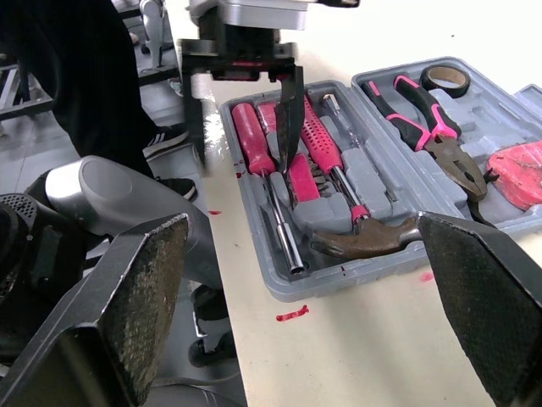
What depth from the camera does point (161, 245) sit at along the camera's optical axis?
7.9 centimetres

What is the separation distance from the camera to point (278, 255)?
0.682ft

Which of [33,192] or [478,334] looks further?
[33,192]

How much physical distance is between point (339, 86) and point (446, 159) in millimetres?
120

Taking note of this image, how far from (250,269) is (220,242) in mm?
31

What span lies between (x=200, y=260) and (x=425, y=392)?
1.122 feet

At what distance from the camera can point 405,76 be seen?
0.309 meters

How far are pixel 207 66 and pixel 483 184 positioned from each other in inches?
7.94

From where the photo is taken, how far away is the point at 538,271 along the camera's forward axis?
0.204 ft

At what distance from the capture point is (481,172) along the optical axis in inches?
9.41

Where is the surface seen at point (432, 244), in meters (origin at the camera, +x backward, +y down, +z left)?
(-0.092, 0.011, -0.046)

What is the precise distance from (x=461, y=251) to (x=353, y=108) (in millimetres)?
227

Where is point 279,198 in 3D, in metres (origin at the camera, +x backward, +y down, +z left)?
(-0.232, -0.004, -0.007)

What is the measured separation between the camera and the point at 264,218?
225 millimetres

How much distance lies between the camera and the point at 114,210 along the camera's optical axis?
353 mm

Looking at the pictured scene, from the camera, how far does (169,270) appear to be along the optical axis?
0.279 feet

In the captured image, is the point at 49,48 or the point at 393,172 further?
the point at 49,48

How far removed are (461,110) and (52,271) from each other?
35.9cm

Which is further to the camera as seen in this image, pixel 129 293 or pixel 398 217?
pixel 398 217

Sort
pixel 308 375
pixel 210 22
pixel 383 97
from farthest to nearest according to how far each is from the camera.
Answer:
pixel 383 97, pixel 210 22, pixel 308 375

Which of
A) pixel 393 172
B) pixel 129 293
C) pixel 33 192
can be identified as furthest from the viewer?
pixel 33 192

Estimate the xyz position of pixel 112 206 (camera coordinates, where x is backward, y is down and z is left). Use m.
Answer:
(-0.351, 0.002, 0.167)

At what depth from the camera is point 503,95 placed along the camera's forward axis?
0.277 metres
